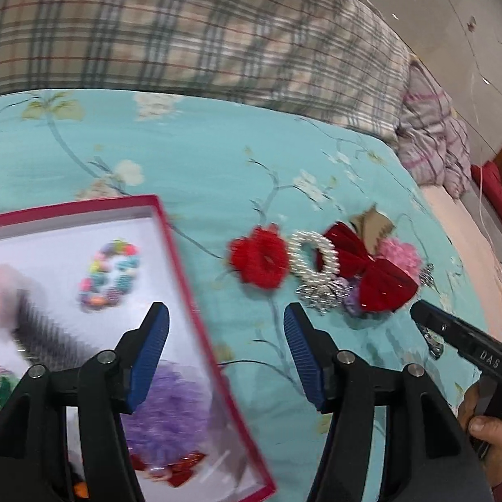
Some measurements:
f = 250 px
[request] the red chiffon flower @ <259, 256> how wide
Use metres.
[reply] 0.054 m
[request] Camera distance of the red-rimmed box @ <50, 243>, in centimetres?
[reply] 18.7 cm
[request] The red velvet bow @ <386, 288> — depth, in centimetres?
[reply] 22.3 cm
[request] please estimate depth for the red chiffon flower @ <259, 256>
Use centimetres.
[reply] 23.1 cm
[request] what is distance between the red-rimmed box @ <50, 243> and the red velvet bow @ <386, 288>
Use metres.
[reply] 0.332 m
